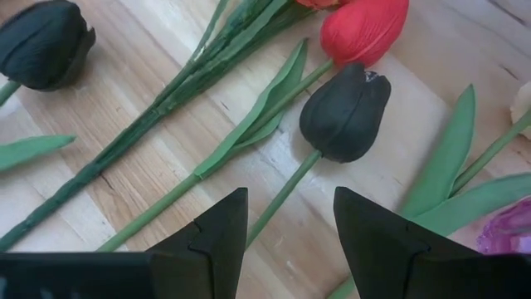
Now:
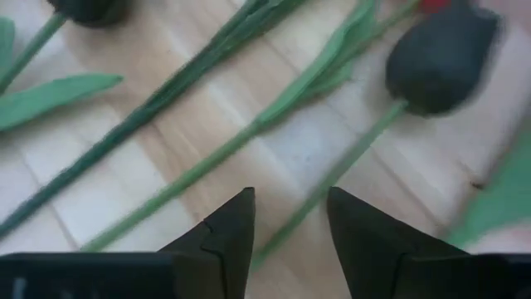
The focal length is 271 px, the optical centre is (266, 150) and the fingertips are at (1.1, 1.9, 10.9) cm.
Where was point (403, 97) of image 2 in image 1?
[317, 148]
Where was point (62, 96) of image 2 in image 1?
[17, 156]
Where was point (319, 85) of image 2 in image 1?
[249, 140]
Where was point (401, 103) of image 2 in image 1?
[318, 151]
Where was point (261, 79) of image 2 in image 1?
[201, 132]
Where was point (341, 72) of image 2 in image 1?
[267, 127]
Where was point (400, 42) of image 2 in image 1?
[309, 100]
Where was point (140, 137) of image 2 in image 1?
[92, 189]
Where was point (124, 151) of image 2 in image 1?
[76, 203]
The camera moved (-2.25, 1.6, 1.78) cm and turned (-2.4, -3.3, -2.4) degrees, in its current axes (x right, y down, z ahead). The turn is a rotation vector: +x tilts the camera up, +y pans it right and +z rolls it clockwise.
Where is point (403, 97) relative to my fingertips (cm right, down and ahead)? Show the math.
Match in image 1: (317, 148)
Lens distortion: small
Without the rotation = (317, 148) rotated by (2.4, 3.3, 2.4) degrees = (334, 139)
Disparity in x = 334 - 403 = -69 px
Pixels from centre = 334 - 266 = 68 px
Depth = (focal length * move right - pixels from centre * move ahead) / disparity = (271 * (-2.25) - 68 * 1.78) / (-69) = (-609.75 - 121.04) / (-69) = -730.79 / (-69) = 10.6 cm
Right of the camera = (x - centre x) * depth / focal length = (403 - 266) * 10.6 / 271 = 5.4 cm
Down from the camera = (y - centre y) * depth / focal length = (97 - 150) * 10.6 / 271 = -2.1 cm
Offset = (right, down, depth) - fingertips = (5.4, -2.1, 10.6) - (1.1, 1.9, 10.9) = (4.3, -4.0, -0.3) cm
Would the fingertips close on that exact spot? no
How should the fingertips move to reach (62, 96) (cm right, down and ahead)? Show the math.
Match in image 1: (17, 156)
Lens distortion: small
Without the rotation = (17, 156) rotated by (2.4, 3.3, 2.4) degrees = (44, 135)
Disparity in y = 135 - 96 = 39 px
Pixels from centre = 135 - 150 = -15 px
Depth = (focal length * move down - pixels from centre * move ahead) / disparity = (271 * 1.6 - (-15) * 1.78) / 39 = (433.6 - (-26.7)) / 39 = 460.3 / 39 = 11.8 cm
Right of the camera = (x - centre x) * depth / focal length = (62 - 266) * 11.8 / 271 = -8.9 cm
Down from the camera = (y - centre y) * depth / focal length = (96 - 150) * 11.8 / 271 = -2.4 cm
Offset = (right, down, depth) - fingertips = (-8.9, -2.4, 11.8) - (1.1, 1.9, 10.9) = (-10.0, -4.3, 0.9) cm
Would the fingertips close on that exact spot? no
